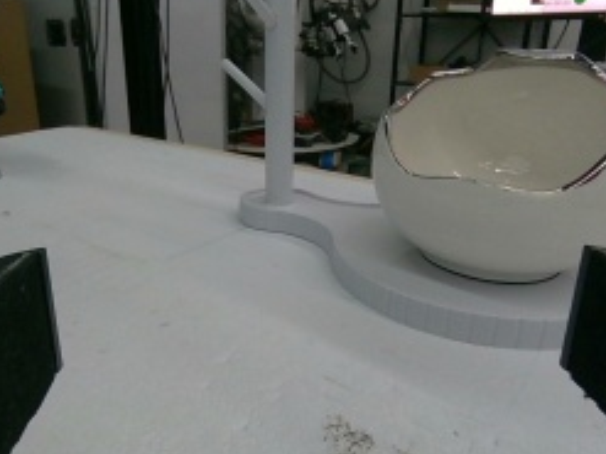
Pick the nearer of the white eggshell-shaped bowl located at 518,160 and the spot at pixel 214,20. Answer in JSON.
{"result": "white eggshell-shaped bowl located at 518,160"}
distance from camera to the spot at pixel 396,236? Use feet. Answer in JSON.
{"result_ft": 1.1}
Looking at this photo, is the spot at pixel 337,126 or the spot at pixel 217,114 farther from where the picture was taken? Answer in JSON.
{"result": "spot at pixel 337,126"}
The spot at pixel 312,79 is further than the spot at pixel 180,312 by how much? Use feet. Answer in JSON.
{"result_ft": 10.9}
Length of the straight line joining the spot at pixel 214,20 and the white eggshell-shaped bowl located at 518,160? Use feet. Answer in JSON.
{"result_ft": 8.3}
